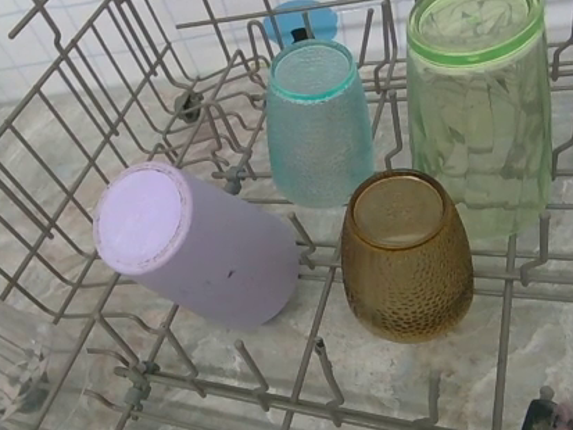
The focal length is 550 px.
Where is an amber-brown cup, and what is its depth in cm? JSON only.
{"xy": [408, 280], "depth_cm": 26.3}
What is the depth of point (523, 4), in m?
0.244
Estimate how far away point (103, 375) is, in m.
0.423
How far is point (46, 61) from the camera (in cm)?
78.5
